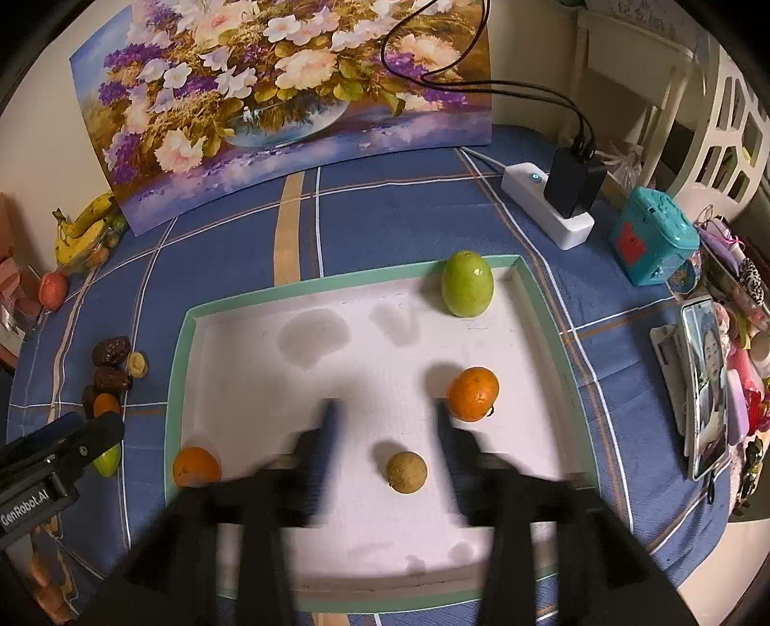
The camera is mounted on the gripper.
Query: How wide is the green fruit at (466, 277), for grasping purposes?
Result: 0.037 meters
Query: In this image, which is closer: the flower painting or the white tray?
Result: the white tray
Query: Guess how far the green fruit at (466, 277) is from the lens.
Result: 0.191 meters
